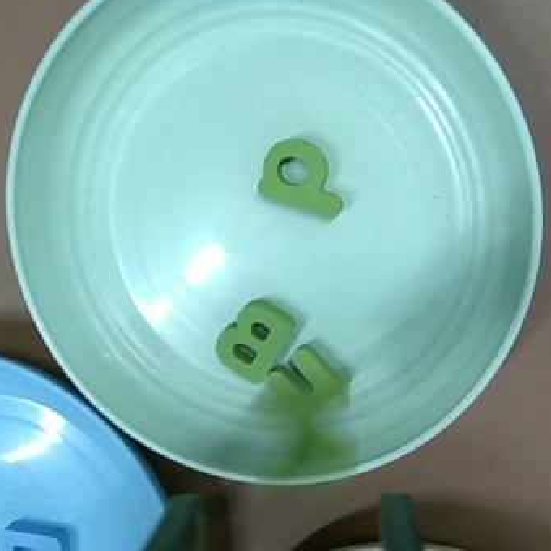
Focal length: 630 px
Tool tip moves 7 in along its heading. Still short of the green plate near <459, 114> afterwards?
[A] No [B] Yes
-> [A]
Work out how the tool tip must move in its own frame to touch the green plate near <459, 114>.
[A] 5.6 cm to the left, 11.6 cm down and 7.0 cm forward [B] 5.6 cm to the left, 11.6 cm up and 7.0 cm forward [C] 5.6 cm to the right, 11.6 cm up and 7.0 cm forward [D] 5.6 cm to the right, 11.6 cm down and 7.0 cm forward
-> [C]
